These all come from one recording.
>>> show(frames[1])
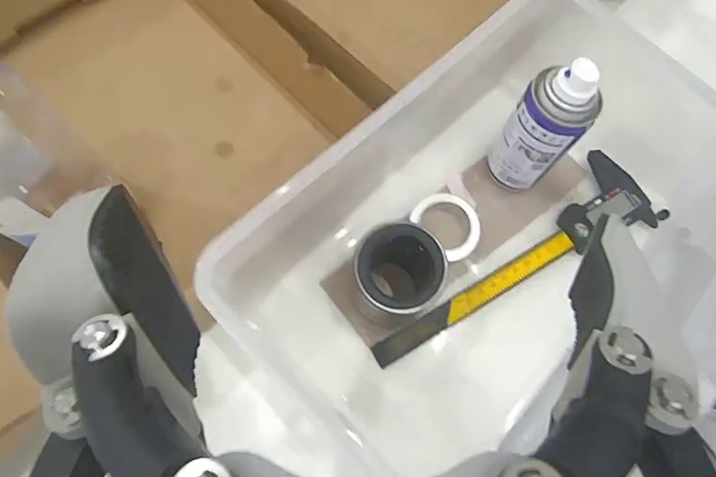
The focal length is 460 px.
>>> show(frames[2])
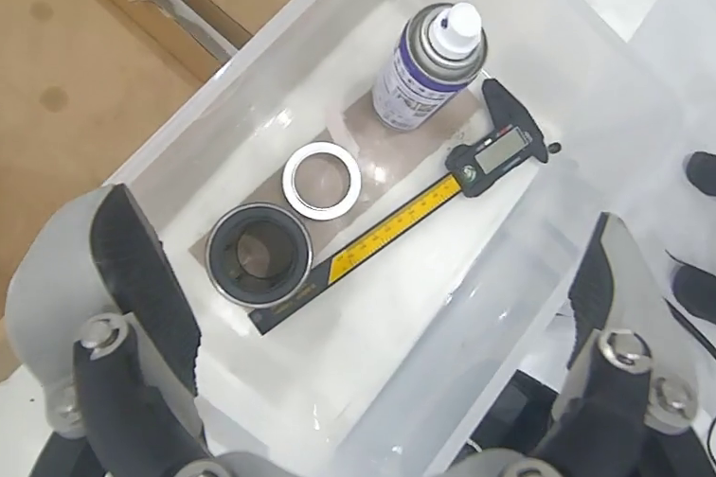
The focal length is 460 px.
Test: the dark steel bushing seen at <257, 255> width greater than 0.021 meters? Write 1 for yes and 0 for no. 1
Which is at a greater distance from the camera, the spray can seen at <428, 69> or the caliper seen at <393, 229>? The caliper
